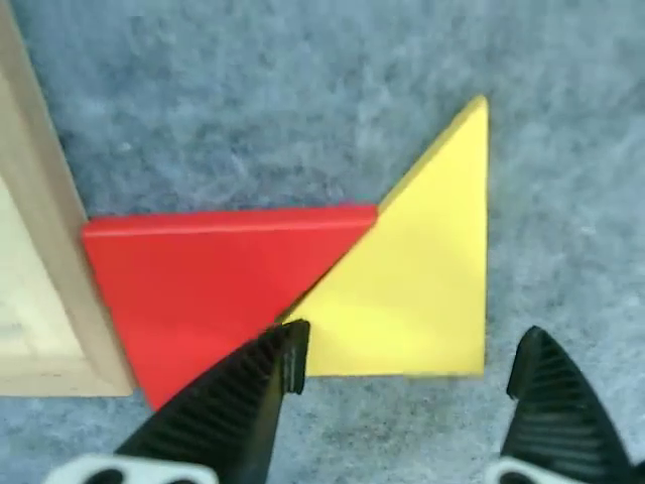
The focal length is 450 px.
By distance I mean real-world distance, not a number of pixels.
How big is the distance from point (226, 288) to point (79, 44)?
58 mm

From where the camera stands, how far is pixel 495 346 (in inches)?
4.75

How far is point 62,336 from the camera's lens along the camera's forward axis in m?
0.122

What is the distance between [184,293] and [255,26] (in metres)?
0.063

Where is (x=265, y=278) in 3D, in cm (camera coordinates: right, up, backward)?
(-1.6, -0.9, -10.7)

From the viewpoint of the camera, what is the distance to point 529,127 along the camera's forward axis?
0.088m

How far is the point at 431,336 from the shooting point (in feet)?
0.378

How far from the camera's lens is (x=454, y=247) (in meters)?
0.101

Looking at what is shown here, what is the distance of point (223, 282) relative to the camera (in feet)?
0.355

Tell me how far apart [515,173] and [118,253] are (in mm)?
89

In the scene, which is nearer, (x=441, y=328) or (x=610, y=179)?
(x=610, y=179)

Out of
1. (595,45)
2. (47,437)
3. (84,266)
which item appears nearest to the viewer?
(595,45)

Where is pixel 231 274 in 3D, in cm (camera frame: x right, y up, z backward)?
(-2.4, -0.8, -10.7)

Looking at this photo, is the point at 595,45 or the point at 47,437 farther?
the point at 47,437

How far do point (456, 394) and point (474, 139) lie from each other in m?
0.078

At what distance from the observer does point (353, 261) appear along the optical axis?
0.342ft

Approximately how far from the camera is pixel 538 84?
8.4 cm

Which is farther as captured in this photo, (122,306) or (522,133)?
(122,306)

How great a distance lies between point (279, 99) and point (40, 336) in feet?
0.303

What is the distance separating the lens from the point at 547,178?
0.308 feet

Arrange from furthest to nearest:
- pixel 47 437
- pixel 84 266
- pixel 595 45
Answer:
1. pixel 47 437
2. pixel 84 266
3. pixel 595 45

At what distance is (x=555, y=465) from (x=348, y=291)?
0.176 feet

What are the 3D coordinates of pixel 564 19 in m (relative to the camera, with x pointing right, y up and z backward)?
(0.040, 0.038, -0.078)
